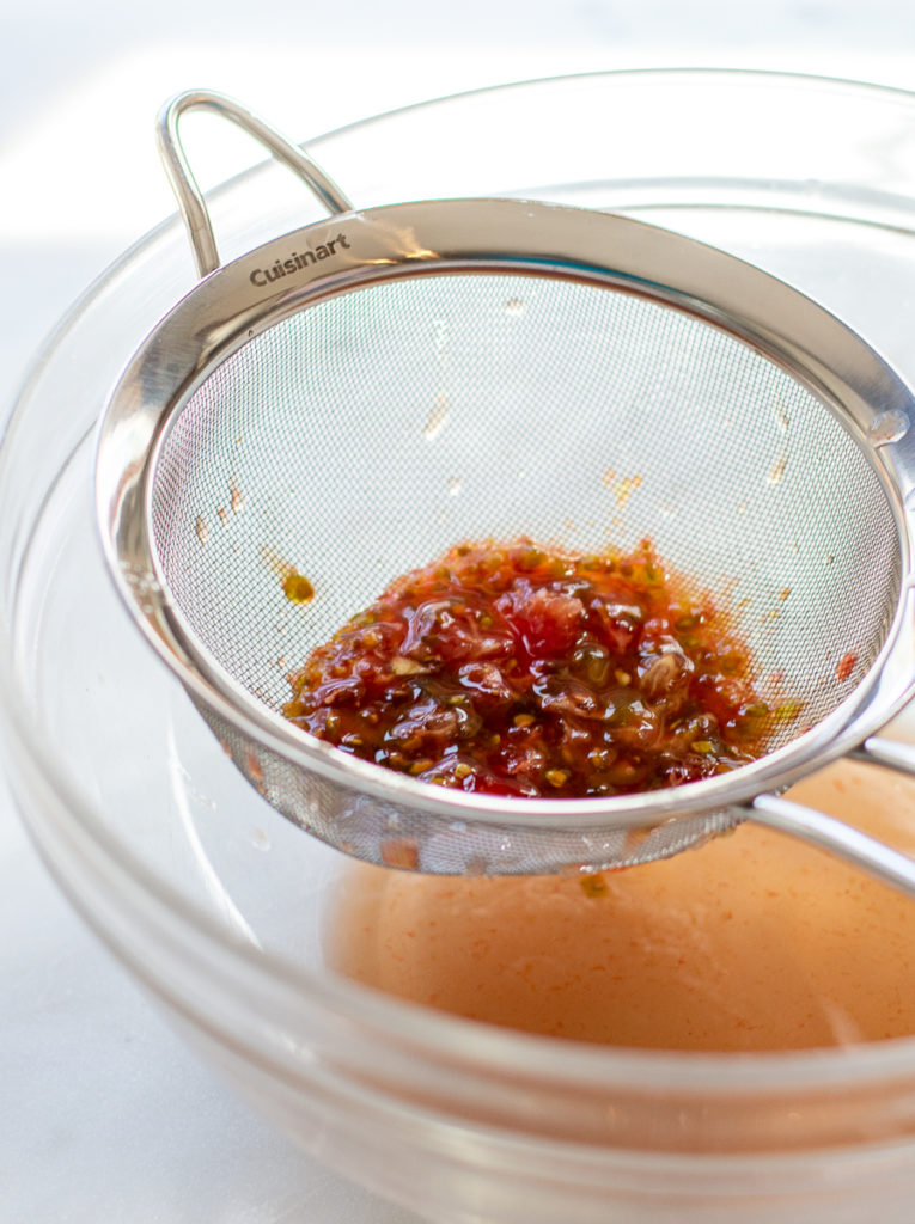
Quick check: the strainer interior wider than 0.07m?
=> yes
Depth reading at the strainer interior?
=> ~0.408m
